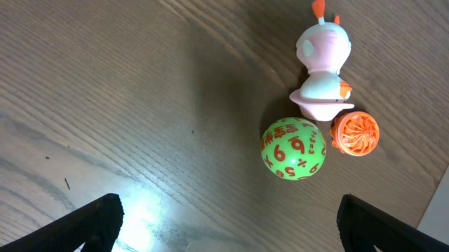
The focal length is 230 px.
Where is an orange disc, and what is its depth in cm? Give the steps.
Pixel: (354, 131)
Endpoints: (354, 112), (354, 155)
Span in the image = 155 − 112 = 43 px
Real span ≈ 5.0 cm
Distance from the camera = focal length × real span / span in the image = 230 × 5.0 / 43 = 26.7 cm
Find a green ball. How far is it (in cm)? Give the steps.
Pixel: (293, 143)
Endpoints: (261, 148), (325, 148)
Span in the image = 325 − 261 = 64 px
Real span ≈ 6.2 cm
Distance from the camera = focal length × real span / span in the image = 230 × 6.2 / 64 = 22.3 cm
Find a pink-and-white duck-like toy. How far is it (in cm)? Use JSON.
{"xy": [323, 44], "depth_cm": 23.4}
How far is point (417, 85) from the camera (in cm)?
30.0
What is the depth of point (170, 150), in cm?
25.9
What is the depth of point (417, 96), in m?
0.30
